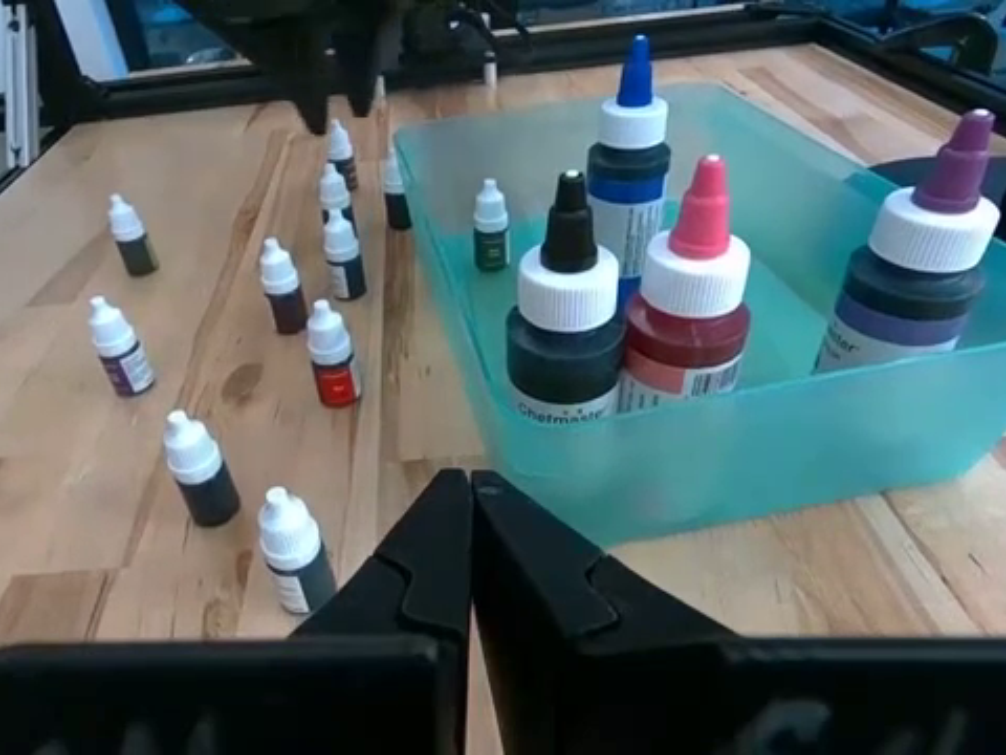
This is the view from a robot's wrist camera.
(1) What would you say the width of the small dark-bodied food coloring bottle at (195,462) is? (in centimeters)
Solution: 1.7 centimeters.
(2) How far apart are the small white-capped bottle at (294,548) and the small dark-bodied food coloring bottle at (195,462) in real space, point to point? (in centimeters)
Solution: 5.4 centimeters.
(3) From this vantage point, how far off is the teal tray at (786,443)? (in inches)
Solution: 8.0 inches.
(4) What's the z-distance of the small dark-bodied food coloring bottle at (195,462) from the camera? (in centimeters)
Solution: 23.3 centimeters.
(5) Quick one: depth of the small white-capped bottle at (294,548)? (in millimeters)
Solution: 202 millimeters.
